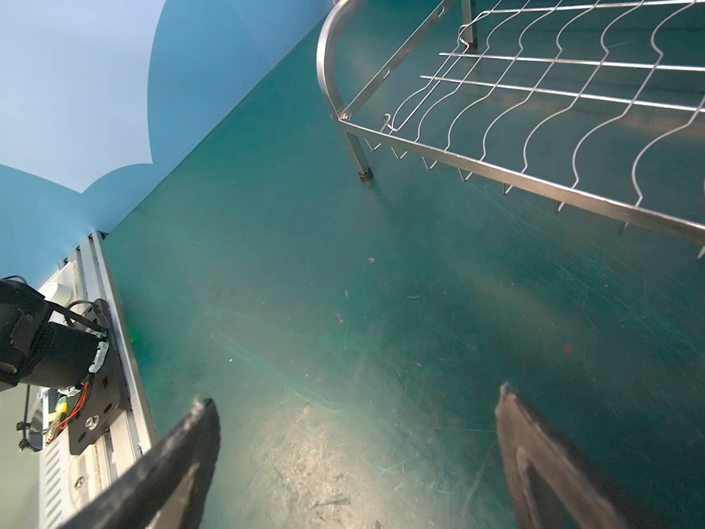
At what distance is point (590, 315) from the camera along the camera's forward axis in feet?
0.688

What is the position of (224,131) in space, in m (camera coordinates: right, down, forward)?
(-0.259, -0.252, 0.581)

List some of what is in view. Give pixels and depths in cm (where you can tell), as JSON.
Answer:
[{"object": "dish rack", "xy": [566, 194]}, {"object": "counter", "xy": [338, 298], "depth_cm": 29.5}]

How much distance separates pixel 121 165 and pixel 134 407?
446mm

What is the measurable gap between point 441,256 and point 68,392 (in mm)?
449

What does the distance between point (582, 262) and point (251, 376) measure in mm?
298

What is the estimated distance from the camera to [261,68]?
625mm

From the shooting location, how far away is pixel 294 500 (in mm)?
229

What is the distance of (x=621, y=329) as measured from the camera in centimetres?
20.0

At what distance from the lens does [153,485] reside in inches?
2.56

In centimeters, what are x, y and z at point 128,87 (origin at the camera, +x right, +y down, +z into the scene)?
(-40.1, -29.5, 50.6)

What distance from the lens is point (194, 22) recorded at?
520 mm

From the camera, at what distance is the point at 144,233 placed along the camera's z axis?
0.513 metres

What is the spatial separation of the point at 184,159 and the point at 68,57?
8.26 inches

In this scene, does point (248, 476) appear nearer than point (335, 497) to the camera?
No

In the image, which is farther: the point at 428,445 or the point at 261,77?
the point at 261,77

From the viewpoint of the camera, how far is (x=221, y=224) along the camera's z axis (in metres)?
0.432

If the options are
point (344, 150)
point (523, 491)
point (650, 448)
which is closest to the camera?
point (523, 491)
